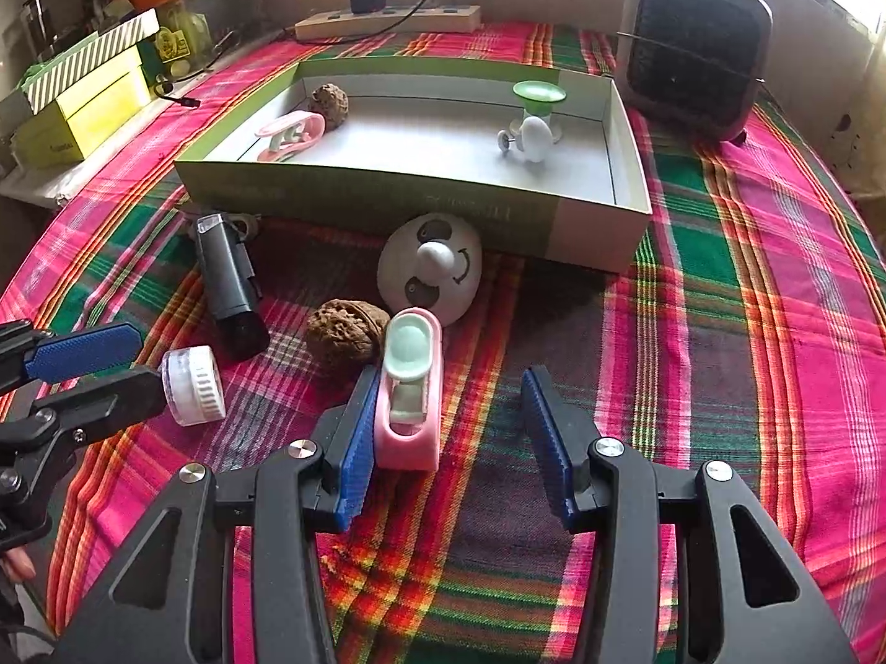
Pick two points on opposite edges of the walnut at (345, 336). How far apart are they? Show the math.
True size: about 2.1 cm
Opposite edges: (343, 361), (350, 300)
Size in the image = sqrt((350 - 343)^2 + (361 - 300)^2) = 61 px
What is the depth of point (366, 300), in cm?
15.3
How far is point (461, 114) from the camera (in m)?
0.246
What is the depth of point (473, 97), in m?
0.253
